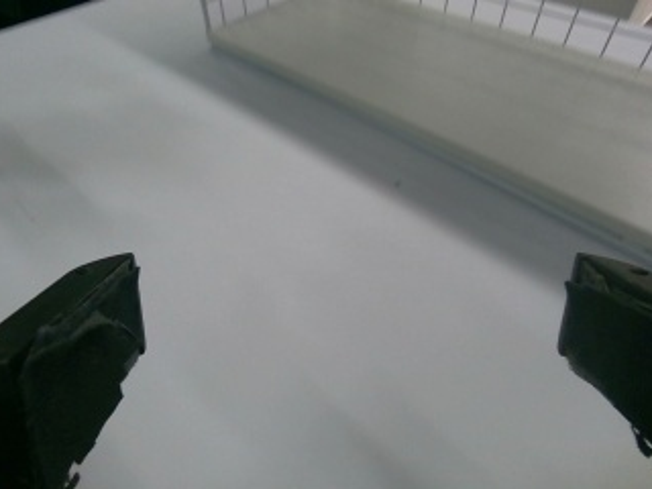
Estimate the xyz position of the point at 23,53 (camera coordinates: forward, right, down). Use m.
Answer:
(0.380, -0.268, -0.169)

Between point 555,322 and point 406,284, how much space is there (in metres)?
0.065

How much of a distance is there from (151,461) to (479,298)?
15.0 centimetres

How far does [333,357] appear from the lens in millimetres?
184

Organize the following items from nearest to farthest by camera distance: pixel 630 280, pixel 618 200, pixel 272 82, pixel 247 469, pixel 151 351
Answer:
1. pixel 630 280
2. pixel 247 469
3. pixel 151 351
4. pixel 618 200
5. pixel 272 82

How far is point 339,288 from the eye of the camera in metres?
0.207

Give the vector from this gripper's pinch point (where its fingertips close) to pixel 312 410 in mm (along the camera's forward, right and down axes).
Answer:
(57, -10, 57)

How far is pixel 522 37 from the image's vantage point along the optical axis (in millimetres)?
338

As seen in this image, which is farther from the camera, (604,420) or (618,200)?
(618,200)

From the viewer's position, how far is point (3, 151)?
0.930 ft

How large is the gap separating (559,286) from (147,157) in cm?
24.2

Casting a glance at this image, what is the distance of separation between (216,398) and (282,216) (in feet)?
0.334

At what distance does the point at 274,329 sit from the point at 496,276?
4.18 inches

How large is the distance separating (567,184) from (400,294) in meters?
0.105

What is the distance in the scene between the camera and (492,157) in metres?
0.242

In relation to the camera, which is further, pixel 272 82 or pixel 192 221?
pixel 272 82

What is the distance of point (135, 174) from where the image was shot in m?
0.266

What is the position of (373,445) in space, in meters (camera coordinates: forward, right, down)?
(0.161, 0.017, 0.073)

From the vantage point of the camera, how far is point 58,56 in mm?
377

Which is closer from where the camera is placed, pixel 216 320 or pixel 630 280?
pixel 630 280

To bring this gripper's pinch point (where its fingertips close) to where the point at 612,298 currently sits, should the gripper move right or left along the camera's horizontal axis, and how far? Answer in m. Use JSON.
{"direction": "right", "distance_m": 0.046}

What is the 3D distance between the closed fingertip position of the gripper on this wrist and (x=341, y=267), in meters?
0.103

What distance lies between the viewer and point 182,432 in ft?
0.542

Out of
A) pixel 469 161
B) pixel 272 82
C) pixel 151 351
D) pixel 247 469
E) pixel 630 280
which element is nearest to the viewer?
pixel 630 280

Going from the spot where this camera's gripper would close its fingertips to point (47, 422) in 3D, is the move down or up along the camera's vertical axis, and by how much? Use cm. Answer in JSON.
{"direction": "down", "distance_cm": 1.8}

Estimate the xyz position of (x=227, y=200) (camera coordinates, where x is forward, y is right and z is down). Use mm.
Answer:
(248, -56, -25)

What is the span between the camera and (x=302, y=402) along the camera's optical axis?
0.172m
